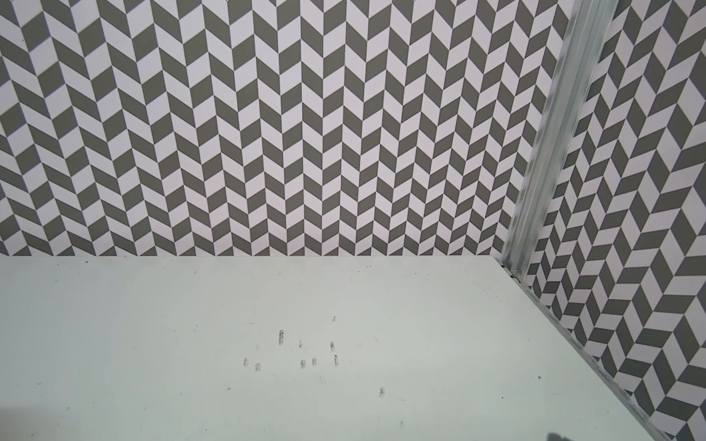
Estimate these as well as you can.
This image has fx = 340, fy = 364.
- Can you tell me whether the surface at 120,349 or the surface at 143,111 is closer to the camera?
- The surface at 120,349
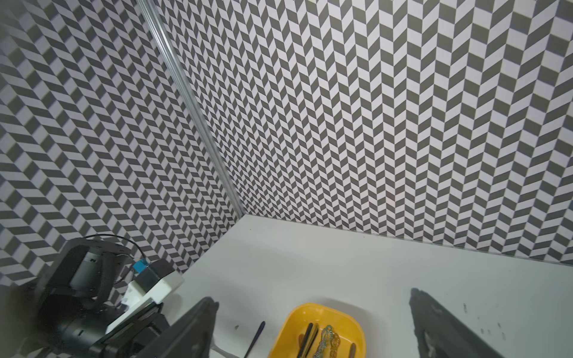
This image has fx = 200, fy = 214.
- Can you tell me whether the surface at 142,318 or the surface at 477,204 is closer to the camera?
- The surface at 142,318
